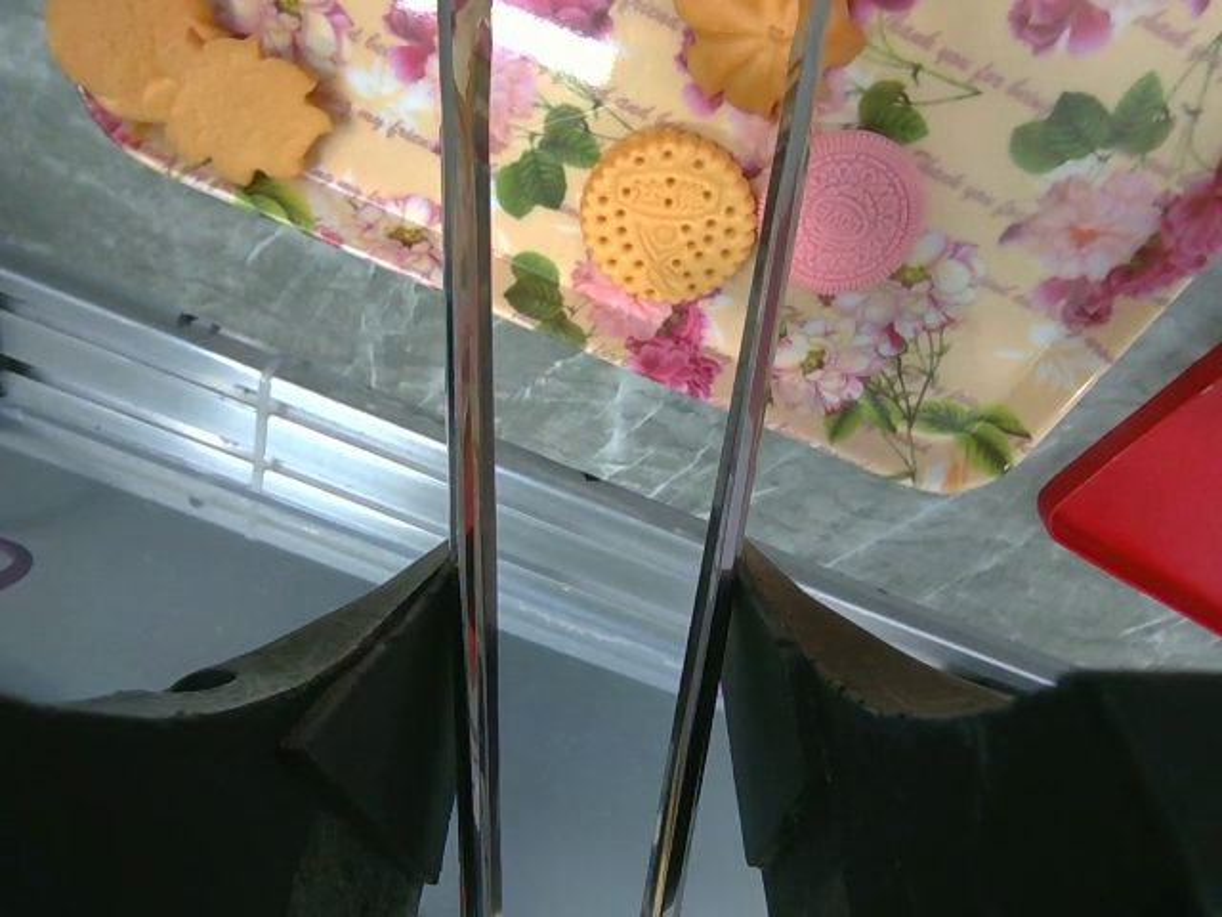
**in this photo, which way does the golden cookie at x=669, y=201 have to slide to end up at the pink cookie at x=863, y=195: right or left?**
Right

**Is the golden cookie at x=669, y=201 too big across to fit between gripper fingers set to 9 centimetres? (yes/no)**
No

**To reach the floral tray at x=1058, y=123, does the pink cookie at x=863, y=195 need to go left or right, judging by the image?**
Right

